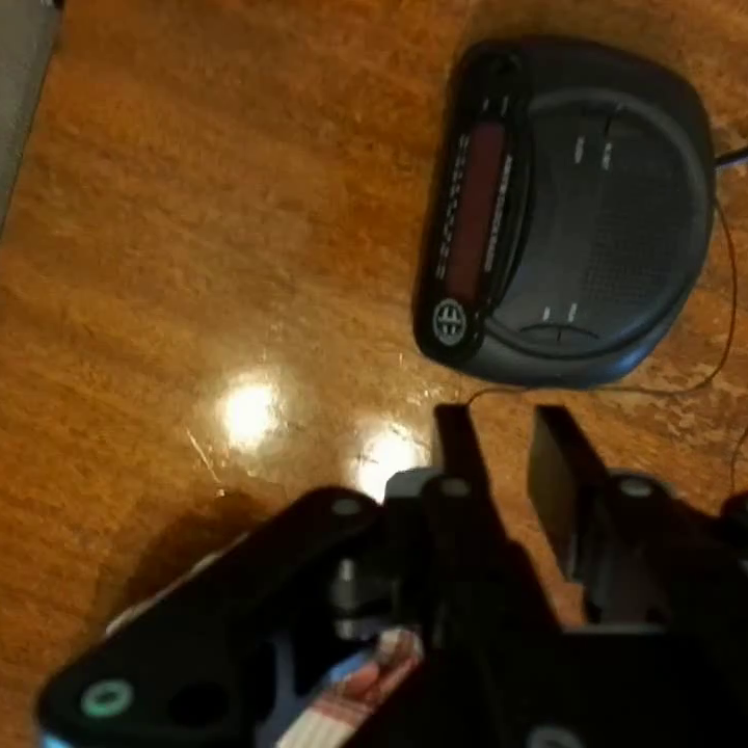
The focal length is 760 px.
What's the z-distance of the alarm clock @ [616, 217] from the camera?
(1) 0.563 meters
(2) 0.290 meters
2
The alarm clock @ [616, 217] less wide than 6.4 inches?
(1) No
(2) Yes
2
